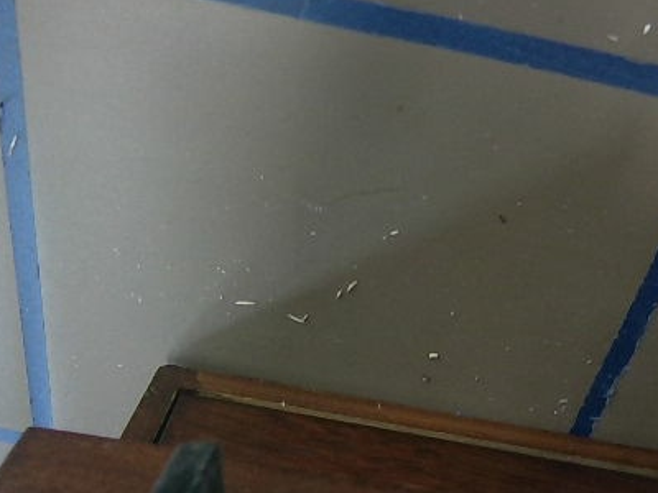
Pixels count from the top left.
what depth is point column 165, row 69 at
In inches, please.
about 10.3in
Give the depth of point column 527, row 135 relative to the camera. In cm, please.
about 25.0cm
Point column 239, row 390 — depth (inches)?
about 12.8in
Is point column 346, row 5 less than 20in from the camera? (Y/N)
Y
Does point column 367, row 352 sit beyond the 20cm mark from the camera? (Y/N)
Y
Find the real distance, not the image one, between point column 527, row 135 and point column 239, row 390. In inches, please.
about 6.3in
